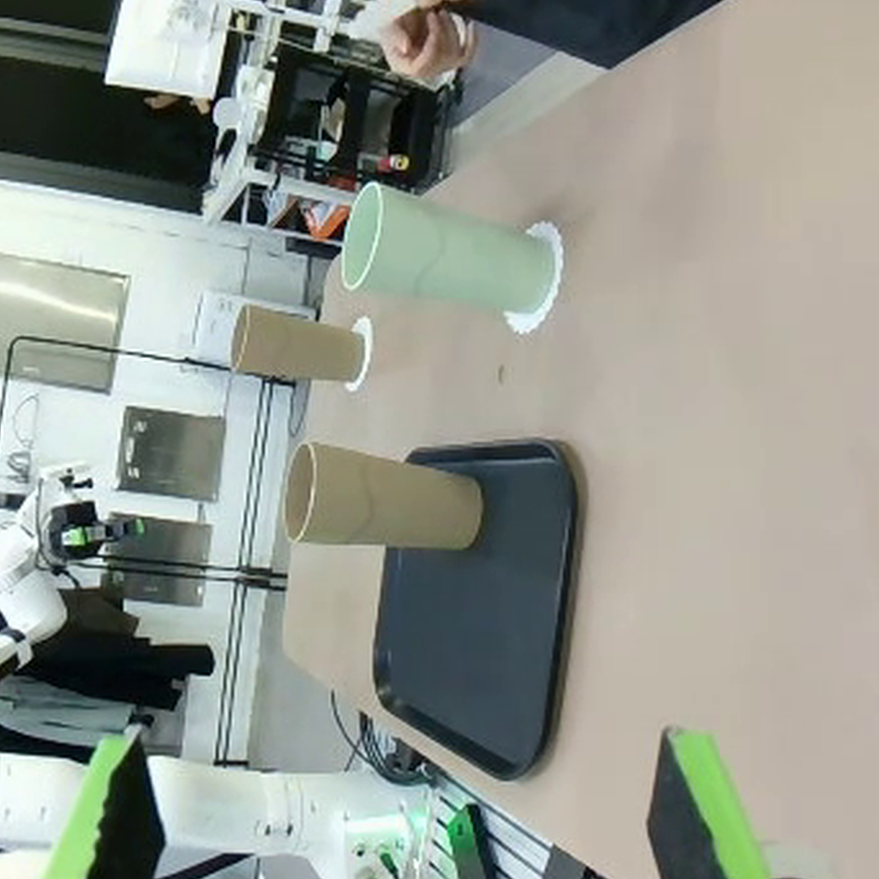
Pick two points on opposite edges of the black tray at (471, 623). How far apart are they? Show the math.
Real size ≈ 26.6 cm
Edge pixels: (457, 751), (492, 445)
Apparent size = √((492 − 457)² + (751 − 445)²) = 308 px
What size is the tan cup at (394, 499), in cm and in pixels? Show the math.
Real size ≈ 17.2 cm
Edge pixels: (285, 491), (483, 506)
Apparent size = √((483 − 285)² + (506 − 491)²) = 199 px
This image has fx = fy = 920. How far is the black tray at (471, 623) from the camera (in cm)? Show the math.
Distance from the camera = focal length × real size / apparent size = 920 × 26.6 / 308 = 79.5 cm
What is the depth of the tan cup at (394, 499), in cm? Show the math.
Distance from the camera = focal length × real size / apparent size = 920 × 17.2 / 199 = 79.5 cm
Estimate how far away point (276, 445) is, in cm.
476.2
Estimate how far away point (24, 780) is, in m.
1.029
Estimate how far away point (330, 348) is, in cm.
112.8
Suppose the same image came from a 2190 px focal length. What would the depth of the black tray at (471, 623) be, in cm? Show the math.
Distance from the camera = focal length × real size / apparent size = 2190 × 26.6 / 308 = 189.1 cm
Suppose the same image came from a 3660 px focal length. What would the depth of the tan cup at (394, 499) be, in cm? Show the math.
Distance from the camera = focal length × real size / apparent size = 3660 × 17.2 / 199 = 316.3 cm
